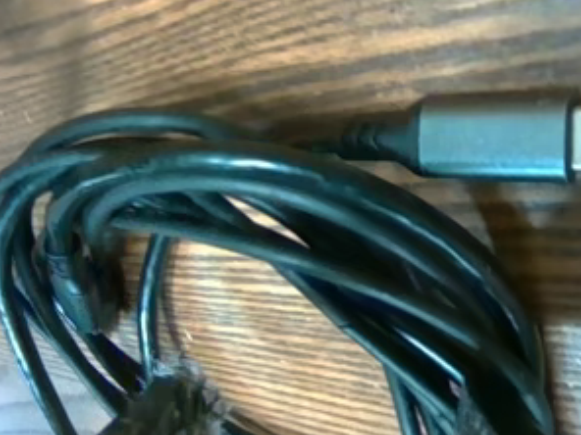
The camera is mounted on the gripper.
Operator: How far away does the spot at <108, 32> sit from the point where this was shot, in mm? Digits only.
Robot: 129
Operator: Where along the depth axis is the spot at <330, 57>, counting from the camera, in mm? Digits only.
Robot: 99
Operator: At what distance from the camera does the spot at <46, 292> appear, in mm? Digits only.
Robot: 160
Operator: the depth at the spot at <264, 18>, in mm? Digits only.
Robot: 103
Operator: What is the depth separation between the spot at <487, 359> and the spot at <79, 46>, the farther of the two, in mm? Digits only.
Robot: 43
